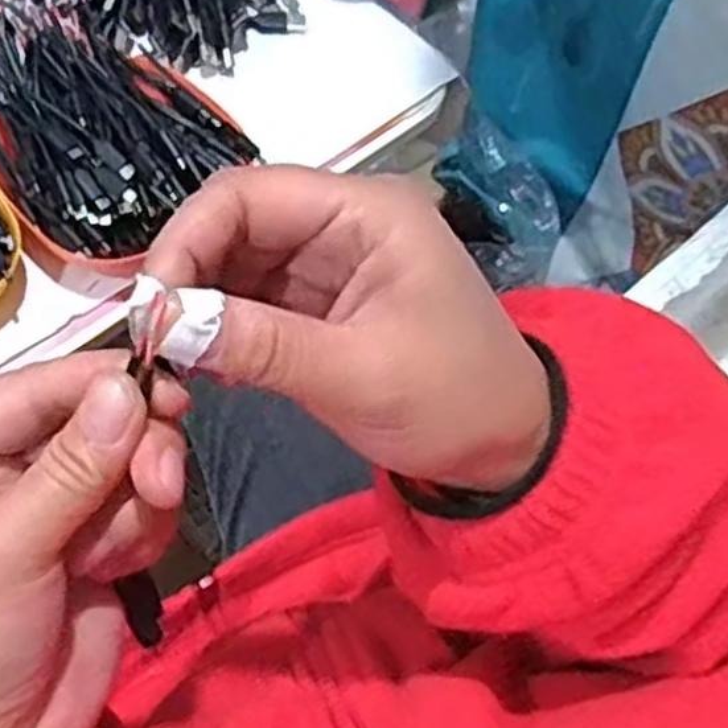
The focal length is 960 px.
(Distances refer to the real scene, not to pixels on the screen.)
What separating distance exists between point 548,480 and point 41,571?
5.55 inches

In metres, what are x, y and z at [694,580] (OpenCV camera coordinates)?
(0.095, 0.064, 0.302)

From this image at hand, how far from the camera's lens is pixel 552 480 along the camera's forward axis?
0.280m

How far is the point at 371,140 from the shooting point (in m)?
0.602

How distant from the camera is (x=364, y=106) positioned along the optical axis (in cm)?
61.3

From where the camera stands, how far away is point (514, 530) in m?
0.283

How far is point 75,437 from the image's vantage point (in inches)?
9.46

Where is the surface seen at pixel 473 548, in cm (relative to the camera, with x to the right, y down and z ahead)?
(3.1, 5.5, 29.3)

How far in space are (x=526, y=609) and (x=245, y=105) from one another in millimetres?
409

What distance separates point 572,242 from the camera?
3.504 feet

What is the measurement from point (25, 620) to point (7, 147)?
1.137 feet

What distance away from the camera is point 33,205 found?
0.495m

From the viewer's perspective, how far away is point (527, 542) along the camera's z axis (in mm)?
284

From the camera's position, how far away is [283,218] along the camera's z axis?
0.247 m

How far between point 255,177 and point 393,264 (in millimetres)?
42

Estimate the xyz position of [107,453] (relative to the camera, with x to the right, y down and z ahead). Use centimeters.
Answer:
(-6.6, 2.3, 24.0)
